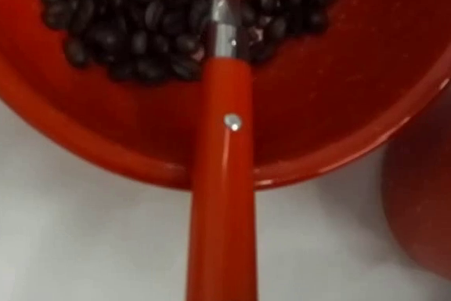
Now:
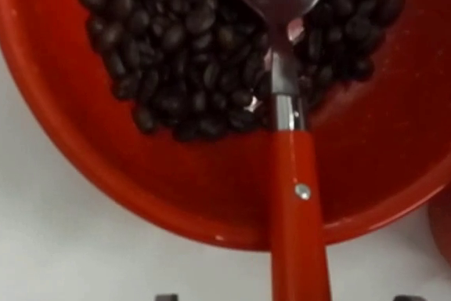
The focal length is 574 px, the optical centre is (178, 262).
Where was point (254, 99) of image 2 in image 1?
[201, 49]
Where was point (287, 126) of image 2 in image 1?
[224, 54]
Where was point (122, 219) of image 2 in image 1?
[48, 167]
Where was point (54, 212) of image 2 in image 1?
out of view
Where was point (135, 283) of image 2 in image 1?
[58, 240]
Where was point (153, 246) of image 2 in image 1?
[80, 200]
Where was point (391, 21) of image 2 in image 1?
out of view
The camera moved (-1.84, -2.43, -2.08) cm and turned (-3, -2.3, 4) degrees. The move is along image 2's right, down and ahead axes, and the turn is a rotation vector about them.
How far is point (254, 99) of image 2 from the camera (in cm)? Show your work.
In image 1: (201, 49)
Lens distortion: small
Corrected for the turn = (201, 49) rotated by (3, 2.3, -4) degrees = (209, 12)
Disparity in y = 12 - 99 = -87 px
Pixels from centre = 12 - 262 = -250 px
Depth = (focal length * move down - pixels from centre * move ahead) / disparity = (574 * (-2.43) - (-250) * (-2.08)) / (-87) = (-1394.82 - 520) / (-87) = -1914.82 / (-87) = 22.0 cm
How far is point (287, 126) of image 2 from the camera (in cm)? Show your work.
In image 1: (224, 54)
Lens distortion: small
Corrected for the turn = (224, 54) rotated by (3, 2.3, -4) degrees = (232, 15)
Disparity in y = 15 - 126 = -111 px
Pixels from centre = 15 - 262 = -247 px
Depth = (focal length * move down - pixels from centre * move ahead) / disparity = (574 * (-2.43) - (-247) * (-2.08)) / (-111) = (-1394.82 - 513.76) / (-111) = -1908.58 / (-111) = 17.2 cm
